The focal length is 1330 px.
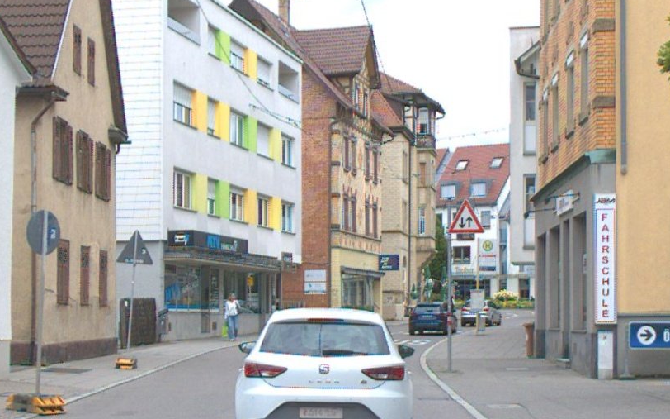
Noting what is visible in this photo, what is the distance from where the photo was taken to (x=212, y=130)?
53.6 meters

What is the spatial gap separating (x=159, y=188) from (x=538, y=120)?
46.4 ft

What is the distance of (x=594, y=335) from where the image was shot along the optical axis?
26647mm

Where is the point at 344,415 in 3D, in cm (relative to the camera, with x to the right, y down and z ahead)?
(9, 177, 1196)

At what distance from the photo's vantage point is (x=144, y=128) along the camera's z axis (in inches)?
1881

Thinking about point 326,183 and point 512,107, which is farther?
point 326,183

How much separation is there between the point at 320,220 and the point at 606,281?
46.2 meters

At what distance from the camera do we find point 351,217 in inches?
2943

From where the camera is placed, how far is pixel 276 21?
3028 inches

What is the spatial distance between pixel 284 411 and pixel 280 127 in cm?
5068

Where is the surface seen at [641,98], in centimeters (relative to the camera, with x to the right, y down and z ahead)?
(618, -213, 2701)

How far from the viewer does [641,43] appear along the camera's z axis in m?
27.1

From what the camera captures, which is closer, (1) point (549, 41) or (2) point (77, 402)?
(2) point (77, 402)

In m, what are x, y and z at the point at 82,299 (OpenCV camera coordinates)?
(-6.28, 2.14, 33.11)

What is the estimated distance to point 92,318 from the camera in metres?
34.2

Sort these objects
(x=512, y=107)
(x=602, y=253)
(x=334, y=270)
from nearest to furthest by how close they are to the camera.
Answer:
1. (x=602, y=253)
2. (x=512, y=107)
3. (x=334, y=270)

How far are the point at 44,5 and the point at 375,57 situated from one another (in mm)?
48298

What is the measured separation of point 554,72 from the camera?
3420 centimetres

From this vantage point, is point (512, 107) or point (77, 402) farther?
point (512, 107)

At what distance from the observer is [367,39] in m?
77.0

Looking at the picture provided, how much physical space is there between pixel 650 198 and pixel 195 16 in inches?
1122

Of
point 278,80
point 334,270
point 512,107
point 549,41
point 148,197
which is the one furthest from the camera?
point 334,270

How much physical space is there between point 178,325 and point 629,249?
25.2m
